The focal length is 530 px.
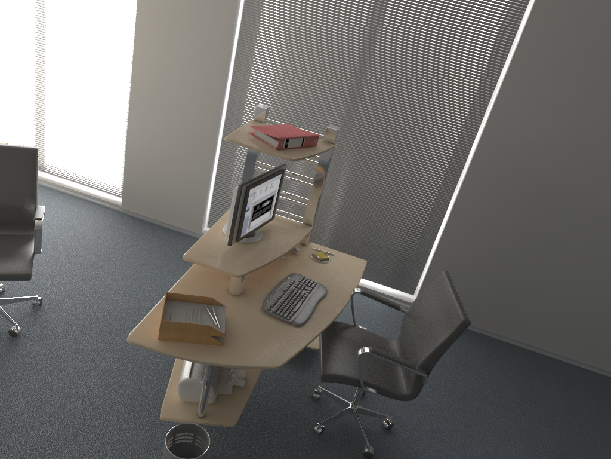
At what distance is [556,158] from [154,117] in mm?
3178

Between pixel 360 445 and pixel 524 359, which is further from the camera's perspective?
pixel 524 359

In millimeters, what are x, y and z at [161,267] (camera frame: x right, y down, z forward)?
(-1161, 306, 4280)

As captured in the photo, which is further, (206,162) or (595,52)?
(206,162)

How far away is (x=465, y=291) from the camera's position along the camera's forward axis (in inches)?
174

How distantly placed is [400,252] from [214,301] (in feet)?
7.25

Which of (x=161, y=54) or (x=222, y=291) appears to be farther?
(x=161, y=54)

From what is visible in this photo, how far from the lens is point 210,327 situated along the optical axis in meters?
2.49

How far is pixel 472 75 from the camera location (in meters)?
3.80

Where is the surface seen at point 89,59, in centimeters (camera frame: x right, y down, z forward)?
(-182, -143, 446)

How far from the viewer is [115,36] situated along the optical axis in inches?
169

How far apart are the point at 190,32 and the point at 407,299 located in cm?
283

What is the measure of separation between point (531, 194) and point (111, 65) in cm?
361

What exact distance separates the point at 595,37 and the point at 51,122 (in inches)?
174

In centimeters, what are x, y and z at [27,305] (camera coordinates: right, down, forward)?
(-186, 51, 354)

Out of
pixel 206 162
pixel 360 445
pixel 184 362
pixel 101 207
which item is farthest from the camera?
pixel 101 207

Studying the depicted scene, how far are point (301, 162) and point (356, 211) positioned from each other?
0.61m

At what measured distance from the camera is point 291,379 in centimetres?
350

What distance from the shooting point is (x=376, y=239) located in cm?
449

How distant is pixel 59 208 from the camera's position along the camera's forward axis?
4713 millimetres

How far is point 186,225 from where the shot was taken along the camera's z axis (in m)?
4.81

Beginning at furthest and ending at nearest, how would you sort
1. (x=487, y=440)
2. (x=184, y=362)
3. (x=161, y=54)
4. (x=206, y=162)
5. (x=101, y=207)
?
1. (x=101, y=207)
2. (x=206, y=162)
3. (x=161, y=54)
4. (x=487, y=440)
5. (x=184, y=362)

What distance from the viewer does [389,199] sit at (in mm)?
4318
